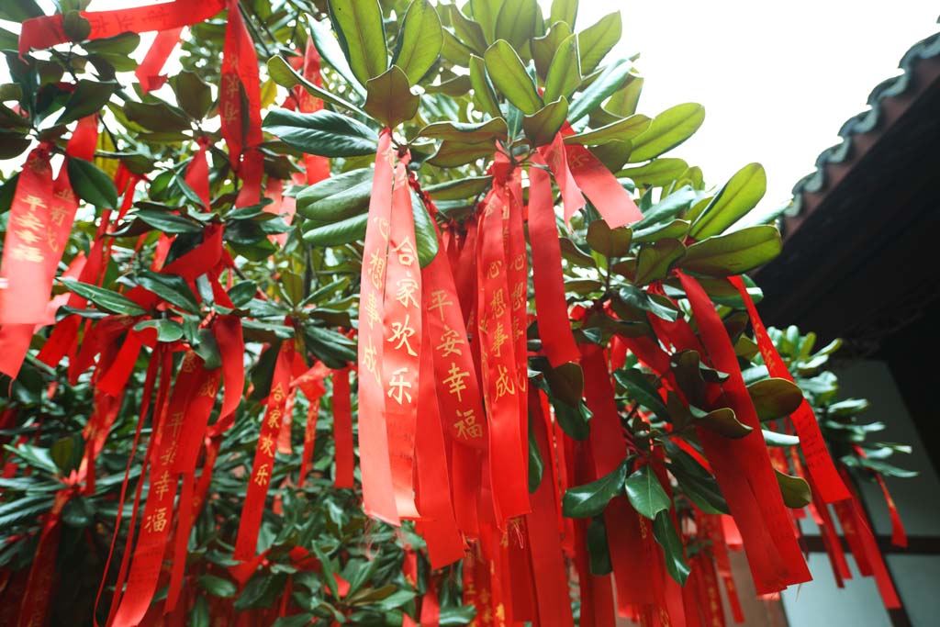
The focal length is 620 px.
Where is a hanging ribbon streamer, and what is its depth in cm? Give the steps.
Pixel: (375, 343)
Edges: (373, 515), (386, 128)
Size in the image = √((386 - 373)² + (515 - 128)²) = 387 px
Real size ≈ 39.7 cm
Depth = focal length × real size / size in the image = 620 × 39.7 / 387 = 63.6 cm
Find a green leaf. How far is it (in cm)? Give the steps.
Pixel: (321, 132)
Edges: (264, 121), (378, 144)
Size in the image = √((378 - 264)² + (144 - 121)²) = 116 px
Real size ≈ 16.3 cm
Depth = focal length × real size / size in the image = 620 × 16.3 / 116 = 87.1 cm
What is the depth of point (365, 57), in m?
0.831
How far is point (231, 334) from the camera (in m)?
1.144
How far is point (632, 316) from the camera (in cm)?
105.2
